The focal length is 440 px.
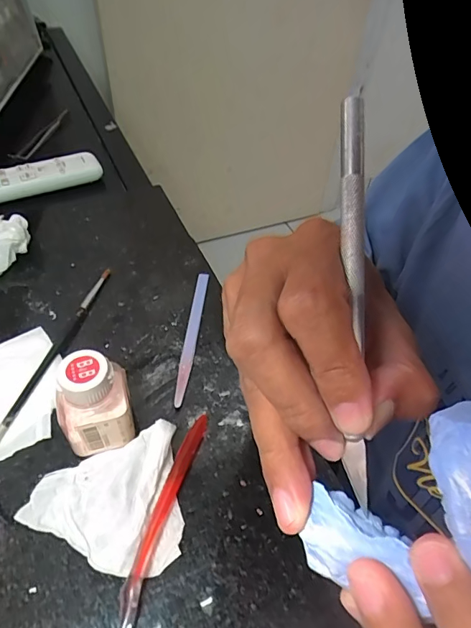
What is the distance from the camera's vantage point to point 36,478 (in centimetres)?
27.9

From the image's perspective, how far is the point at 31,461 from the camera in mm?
287

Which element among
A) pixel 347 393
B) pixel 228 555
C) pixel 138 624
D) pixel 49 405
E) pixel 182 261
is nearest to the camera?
pixel 347 393

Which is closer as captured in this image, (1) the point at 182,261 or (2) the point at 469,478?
(2) the point at 469,478

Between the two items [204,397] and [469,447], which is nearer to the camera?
[469,447]

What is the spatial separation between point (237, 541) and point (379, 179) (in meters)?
0.292

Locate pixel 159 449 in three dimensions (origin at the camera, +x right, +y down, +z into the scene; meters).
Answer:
(-0.049, 0.086, 0.279)

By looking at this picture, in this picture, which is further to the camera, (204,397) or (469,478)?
(204,397)

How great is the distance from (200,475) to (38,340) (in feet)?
0.559

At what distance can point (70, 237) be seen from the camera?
43.5cm

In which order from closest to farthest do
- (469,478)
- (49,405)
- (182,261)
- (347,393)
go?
1. (469,478)
2. (347,393)
3. (49,405)
4. (182,261)

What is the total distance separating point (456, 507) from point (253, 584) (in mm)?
173

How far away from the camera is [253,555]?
0.847ft

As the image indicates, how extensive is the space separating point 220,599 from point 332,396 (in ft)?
0.568

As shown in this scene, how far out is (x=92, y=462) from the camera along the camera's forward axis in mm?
282

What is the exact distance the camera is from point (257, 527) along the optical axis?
10.55 inches

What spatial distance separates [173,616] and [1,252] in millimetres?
314

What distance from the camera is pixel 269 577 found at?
25.1cm

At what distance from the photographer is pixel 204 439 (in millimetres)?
302

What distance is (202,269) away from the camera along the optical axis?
413 mm

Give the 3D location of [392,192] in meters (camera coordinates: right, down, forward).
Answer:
(0.127, -0.098, 0.354)

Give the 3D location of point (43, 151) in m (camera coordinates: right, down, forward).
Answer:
(-0.261, -0.221, 0.595)

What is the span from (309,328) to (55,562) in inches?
8.65
